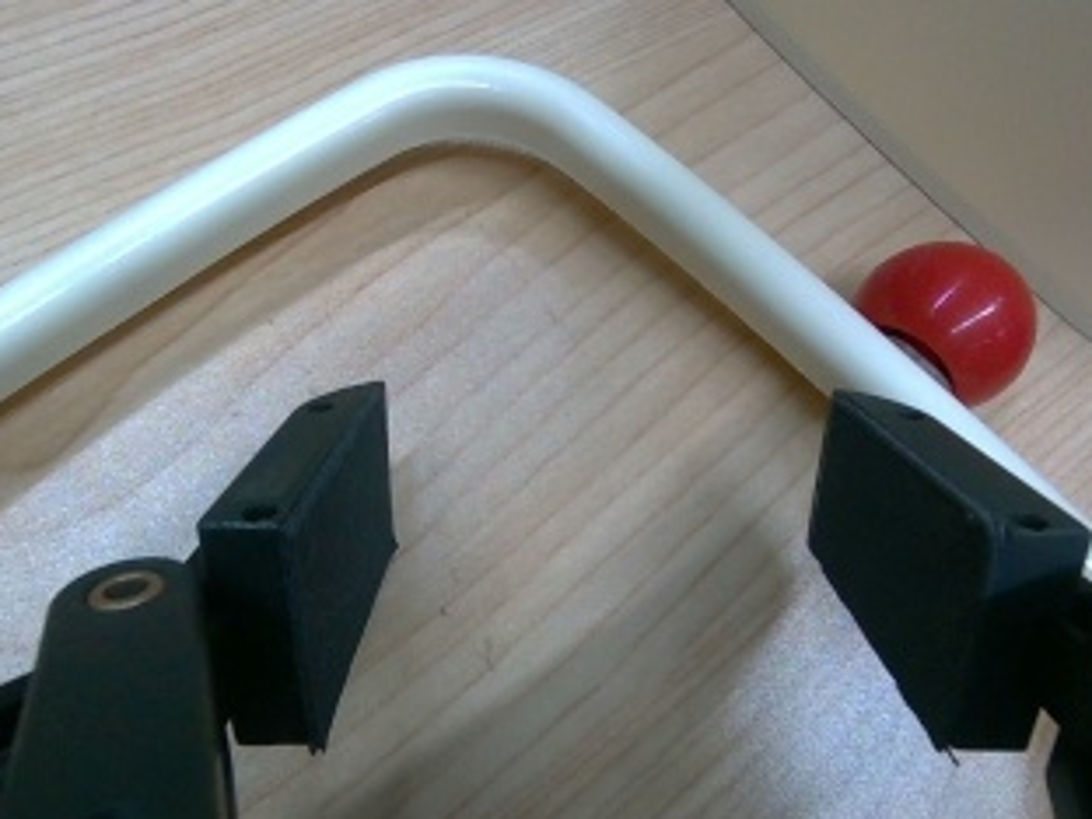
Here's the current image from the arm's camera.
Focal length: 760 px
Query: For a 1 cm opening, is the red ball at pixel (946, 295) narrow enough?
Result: no
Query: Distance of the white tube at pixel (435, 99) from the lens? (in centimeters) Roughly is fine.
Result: about 11 cm
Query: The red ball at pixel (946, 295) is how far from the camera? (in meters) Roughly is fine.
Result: about 0.11 m
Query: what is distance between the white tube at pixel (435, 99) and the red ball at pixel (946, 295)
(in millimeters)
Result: about 79 mm
